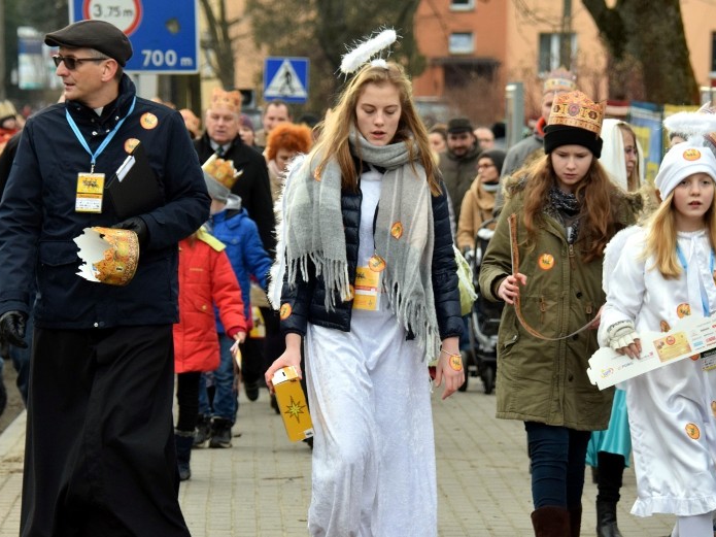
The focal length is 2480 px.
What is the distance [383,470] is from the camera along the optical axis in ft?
29.3

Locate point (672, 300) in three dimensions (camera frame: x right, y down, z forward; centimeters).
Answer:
(119, 12, 941)

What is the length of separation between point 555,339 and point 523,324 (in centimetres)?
14

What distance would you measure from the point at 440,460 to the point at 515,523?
2.90m

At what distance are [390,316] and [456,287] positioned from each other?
0.40m

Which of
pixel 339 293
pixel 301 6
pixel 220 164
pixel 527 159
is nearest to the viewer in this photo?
pixel 339 293

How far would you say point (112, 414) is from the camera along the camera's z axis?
8960 millimetres

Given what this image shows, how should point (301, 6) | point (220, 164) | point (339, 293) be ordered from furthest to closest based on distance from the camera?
point (301, 6) → point (220, 164) → point (339, 293)

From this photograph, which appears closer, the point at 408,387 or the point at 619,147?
the point at 408,387

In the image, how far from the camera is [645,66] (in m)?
27.1

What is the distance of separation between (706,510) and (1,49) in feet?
141

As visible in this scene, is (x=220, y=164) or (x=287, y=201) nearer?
(x=287, y=201)

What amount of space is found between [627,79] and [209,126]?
42744 mm

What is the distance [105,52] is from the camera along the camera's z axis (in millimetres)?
9115

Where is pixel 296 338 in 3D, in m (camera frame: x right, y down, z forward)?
(-0.22, 0.25, 9.01)

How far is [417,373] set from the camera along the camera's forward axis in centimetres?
915

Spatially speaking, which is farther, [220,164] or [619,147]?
[220,164]

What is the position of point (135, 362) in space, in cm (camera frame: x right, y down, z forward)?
(-81, 34, 905)

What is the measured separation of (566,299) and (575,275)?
0.11m

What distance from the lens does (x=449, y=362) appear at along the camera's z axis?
30.1 feet

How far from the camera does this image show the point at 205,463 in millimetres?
14549

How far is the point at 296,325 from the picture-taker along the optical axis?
9017mm

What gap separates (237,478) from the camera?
13.8m
